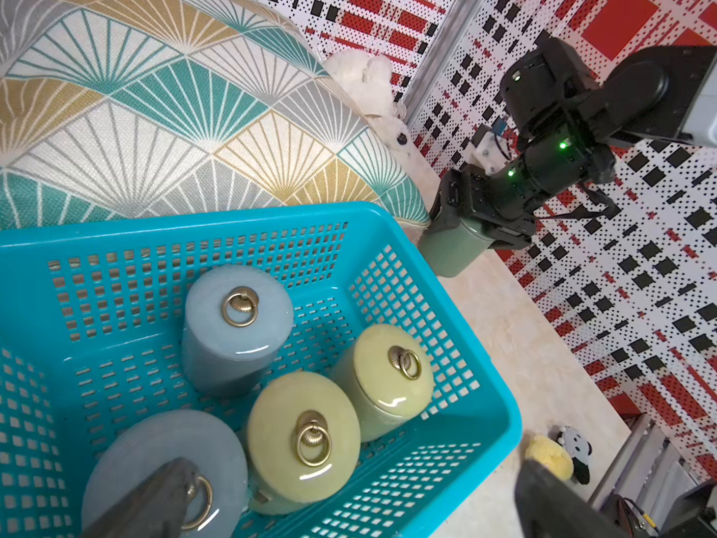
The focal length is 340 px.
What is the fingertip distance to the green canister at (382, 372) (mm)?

About 186 mm from the green canister at (382, 372).

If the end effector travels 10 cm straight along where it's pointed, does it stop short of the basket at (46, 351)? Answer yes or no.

Yes.

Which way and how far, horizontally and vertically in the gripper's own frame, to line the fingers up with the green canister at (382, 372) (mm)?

The alignment correction needed for the green canister at (382, 372) in the end effector's frame is 29 mm to the right and 97 mm down.

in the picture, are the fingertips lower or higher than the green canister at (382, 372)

The fingertips are lower in the picture.

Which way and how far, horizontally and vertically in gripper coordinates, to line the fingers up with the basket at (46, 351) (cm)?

The sideways and vertical offset from the gripper's axis to the basket at (46, 351) is 22.5 cm to the left and 6.8 cm down.

